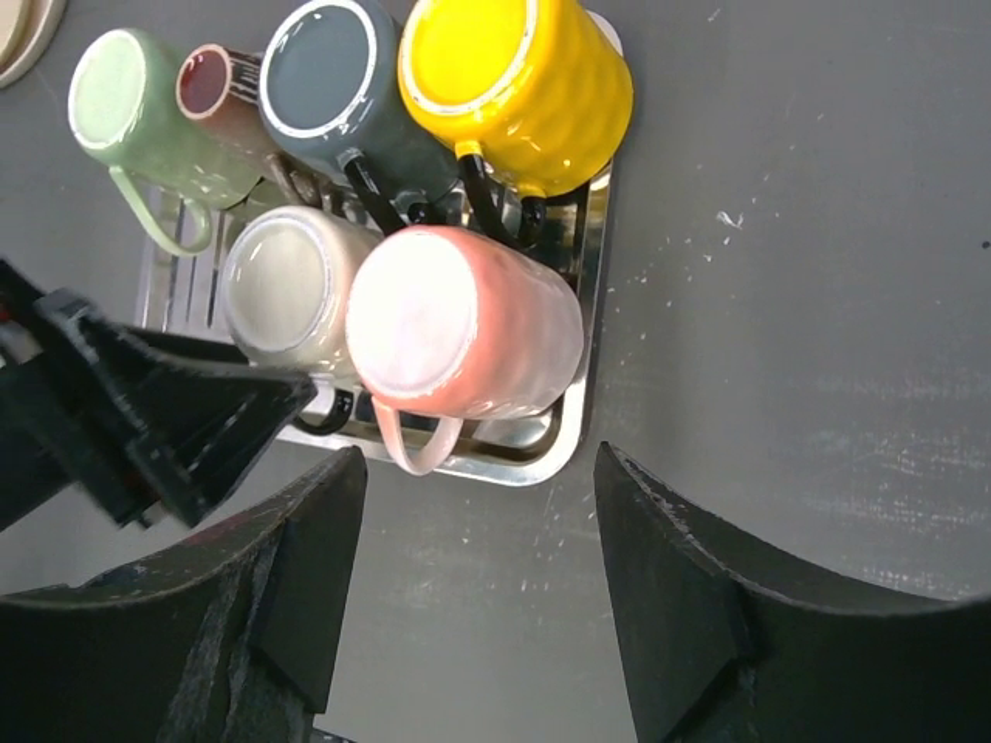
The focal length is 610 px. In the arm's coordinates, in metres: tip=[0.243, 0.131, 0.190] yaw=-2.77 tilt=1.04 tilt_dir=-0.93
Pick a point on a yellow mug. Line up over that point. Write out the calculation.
Yellow mug: at (517, 84)
Where the gripper would land: (628, 451)
Offset right in the image ≈ -0.022 m
Offset up in the image ≈ 0.148 m
Image right, in the arm's axes = (cos(yaw), sin(yaw)) = (cos(-2.77), sin(-2.77)) = (-0.932, -0.363)
Image up, in the arm's axes = (-sin(yaw), cos(yaw)) = (0.363, -0.932)
Move = offset right · image right + offset up · image up = -0.022 · (-0.932, -0.363) + 0.148 · (0.363, -0.932) = (0.074, -0.130) m
Target = tip + move = (0.243, 0.131) + (0.074, -0.130) = (0.317, 0.001) m
Distance to move = √(0.074² + (-0.130)²) = 0.150 m
Lined up before the move (within 0.02 m)? 0.150 ≥ 0.02, so no
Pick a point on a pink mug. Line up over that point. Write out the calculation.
Pink mug: at (462, 328)
Where the gripper would land: (628, 451)
Offset right in the image ≈ -0.045 m
Offset up in the image ≈ 0.049 m
Image right, in the arm's axes = (cos(yaw), sin(yaw)) = (cos(-2.77), sin(-2.77)) = (-0.932, -0.363)
Image up, in the arm's axes = (-sin(yaw), cos(yaw)) = (0.363, -0.932)
Move = offset right · image right + offset up · image up = -0.045 · (-0.932, -0.363) + 0.049 · (0.363, -0.932) = (0.060, -0.029) m
Target = tip + move = (0.243, 0.131) + (0.060, -0.029) = (0.303, 0.102) m
Distance to move = √(0.060² + (-0.029)²) = 0.067 m
Lined up before the move (within 0.02 m)? 0.067 ≥ 0.02, so no
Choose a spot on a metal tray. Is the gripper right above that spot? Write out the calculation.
Metal tray: at (507, 452)
Where the gripper would land: (628, 451)
Offset right in the image ≈ -0.067 m
Offset up in the image ≈ -0.002 m
Image right, in the arm's axes = (cos(yaw), sin(yaw)) = (cos(-2.77), sin(-2.77)) = (-0.932, -0.363)
Image up, in the arm's axes = (-sin(yaw), cos(yaw)) = (0.363, -0.932)
Move = offset right · image right + offset up · image up = -0.067 · (-0.932, -0.363) + (-0.002) · (0.363, -0.932) = (0.062, 0.026) m
Target = tip + move = (0.243, 0.131) + (0.062, 0.026) = (0.305, 0.157) m
Distance to move = √(0.062² + 0.026²) = 0.067 m
Lined up (within 0.02 m)? 0.067 ≥ 0.02, so no
